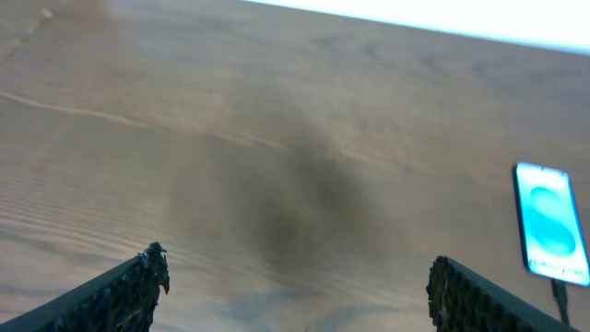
1. Give the lateral move that would center the gripper on the phone. Give it in cm.
right: 32.7
2. Checking: how far is the phone from my camera right now (cm)?
38.1
